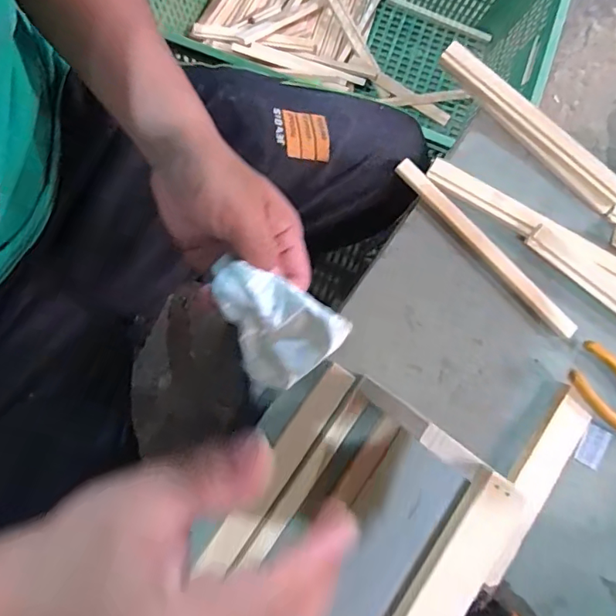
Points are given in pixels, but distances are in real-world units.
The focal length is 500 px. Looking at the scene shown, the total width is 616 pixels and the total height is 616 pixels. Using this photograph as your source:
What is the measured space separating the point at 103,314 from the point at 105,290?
1.04 inches

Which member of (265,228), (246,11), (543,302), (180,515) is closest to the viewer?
(180,515)

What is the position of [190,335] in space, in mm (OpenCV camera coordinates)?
(-230, 39, 988)

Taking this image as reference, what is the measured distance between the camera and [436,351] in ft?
1.641

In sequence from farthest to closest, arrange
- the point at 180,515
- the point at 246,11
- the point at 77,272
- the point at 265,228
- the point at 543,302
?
the point at 246,11 > the point at 543,302 > the point at 77,272 > the point at 265,228 > the point at 180,515

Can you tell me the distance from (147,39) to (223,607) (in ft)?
1.048

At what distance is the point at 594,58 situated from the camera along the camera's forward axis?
39.79 inches

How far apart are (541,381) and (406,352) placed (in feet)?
0.423

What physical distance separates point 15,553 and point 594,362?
0.479 m

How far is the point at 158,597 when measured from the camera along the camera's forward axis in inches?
8.82

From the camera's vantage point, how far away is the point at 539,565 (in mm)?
511

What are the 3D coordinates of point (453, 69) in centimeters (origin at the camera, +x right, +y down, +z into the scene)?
(15.1, -25.0, 48.0)

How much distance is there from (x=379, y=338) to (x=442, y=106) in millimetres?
657

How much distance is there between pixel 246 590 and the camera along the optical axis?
0.223 m

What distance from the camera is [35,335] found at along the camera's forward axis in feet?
1.463

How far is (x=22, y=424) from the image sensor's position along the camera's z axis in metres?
0.457

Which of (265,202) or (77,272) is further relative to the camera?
(77,272)

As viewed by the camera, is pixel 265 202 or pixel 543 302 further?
pixel 543 302

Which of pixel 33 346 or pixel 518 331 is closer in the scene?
pixel 33 346

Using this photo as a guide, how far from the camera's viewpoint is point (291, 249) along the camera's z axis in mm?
330

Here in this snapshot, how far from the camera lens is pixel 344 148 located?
0.481 metres

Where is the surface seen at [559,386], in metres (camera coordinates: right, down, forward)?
(0.235, 0.065, 0.502)

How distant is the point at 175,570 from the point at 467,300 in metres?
0.362
